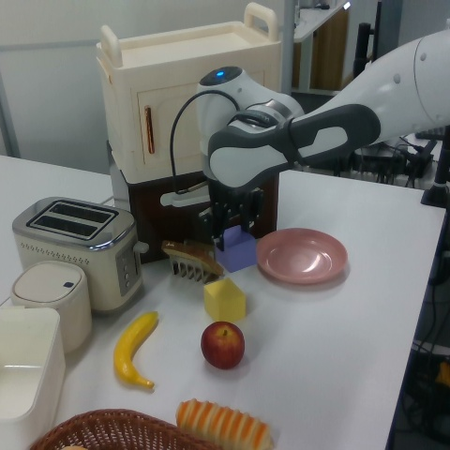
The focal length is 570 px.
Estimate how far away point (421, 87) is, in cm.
65.3
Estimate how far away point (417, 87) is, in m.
0.656
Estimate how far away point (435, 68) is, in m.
0.638
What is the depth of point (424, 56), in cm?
65.0
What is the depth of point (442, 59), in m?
0.633
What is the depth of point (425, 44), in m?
0.658
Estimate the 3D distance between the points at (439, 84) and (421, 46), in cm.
5.5
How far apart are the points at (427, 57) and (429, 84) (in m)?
0.031
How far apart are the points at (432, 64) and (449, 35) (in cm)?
3.8
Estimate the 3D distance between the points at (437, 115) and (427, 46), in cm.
8.0
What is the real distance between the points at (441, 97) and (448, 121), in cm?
4.1
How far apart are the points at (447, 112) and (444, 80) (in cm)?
4.1
